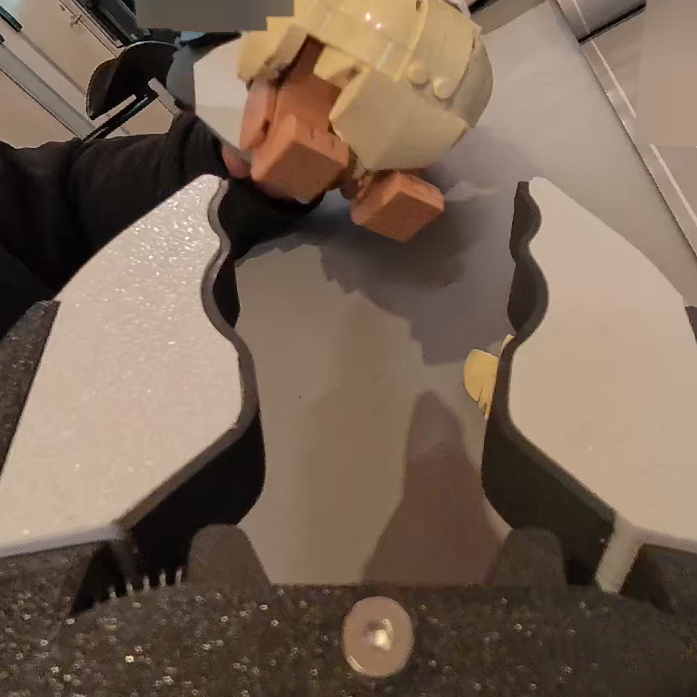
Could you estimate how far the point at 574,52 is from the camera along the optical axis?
293 mm

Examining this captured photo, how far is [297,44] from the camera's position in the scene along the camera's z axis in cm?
14.1

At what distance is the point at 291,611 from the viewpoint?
0.188 feet

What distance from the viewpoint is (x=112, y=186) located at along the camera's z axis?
41.5cm

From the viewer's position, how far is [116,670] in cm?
5.5

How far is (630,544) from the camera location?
0.216ft

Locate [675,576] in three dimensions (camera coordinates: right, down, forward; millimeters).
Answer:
(32, 21, 63)

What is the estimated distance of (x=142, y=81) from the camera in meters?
0.622

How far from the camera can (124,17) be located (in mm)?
1656

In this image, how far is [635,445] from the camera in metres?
0.073
